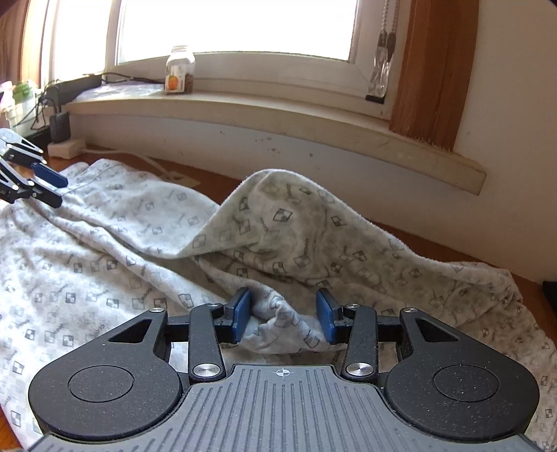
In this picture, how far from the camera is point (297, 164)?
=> approx. 31.4 cm
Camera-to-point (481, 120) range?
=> approx. 19.6 cm
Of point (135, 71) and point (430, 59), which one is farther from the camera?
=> point (135, 71)
